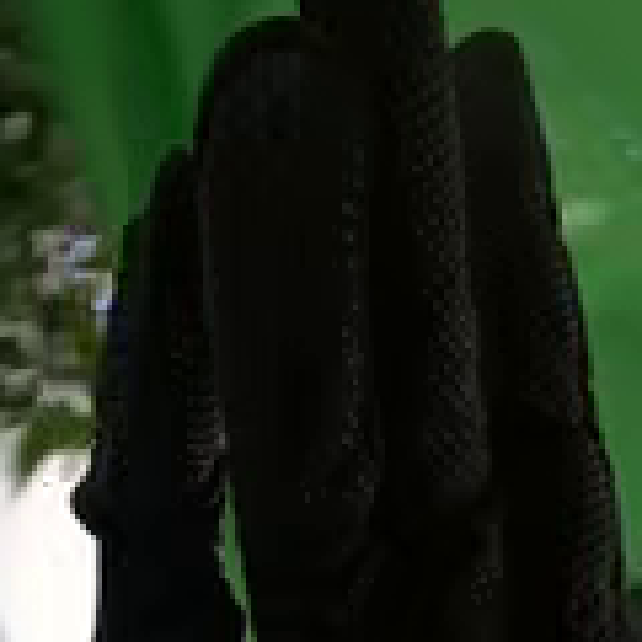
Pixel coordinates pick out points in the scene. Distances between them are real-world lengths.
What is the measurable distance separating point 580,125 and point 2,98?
223.5 cm

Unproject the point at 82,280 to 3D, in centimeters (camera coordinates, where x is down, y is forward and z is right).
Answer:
(-9.3, 283.2, -104.5)

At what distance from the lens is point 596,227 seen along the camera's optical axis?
118.4cm

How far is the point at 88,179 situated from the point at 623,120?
1.11 meters

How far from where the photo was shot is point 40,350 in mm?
2646

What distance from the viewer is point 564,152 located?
117.0cm

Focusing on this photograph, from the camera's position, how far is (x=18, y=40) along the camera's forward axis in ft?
8.21

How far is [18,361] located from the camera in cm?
262.2

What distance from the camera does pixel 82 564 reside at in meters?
3.01

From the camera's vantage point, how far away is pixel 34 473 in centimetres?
265.7

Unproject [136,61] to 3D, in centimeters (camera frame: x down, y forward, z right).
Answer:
(-30.0, 132.9, -37.7)

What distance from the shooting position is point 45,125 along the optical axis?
103.02 inches

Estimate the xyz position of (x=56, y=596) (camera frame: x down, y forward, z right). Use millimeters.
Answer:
(713, 2857, -1195)

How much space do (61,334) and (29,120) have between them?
0.51 metres

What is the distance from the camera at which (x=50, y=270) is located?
2.70m
